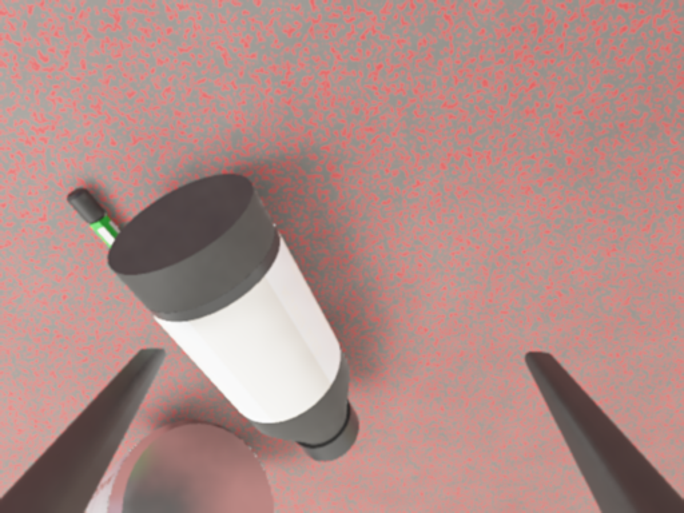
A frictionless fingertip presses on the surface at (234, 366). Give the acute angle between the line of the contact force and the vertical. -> 4°
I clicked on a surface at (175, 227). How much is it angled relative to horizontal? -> 90°
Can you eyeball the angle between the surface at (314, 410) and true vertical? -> 62°
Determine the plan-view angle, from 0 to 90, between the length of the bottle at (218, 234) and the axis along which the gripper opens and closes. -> 71°
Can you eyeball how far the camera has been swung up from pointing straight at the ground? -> 39°
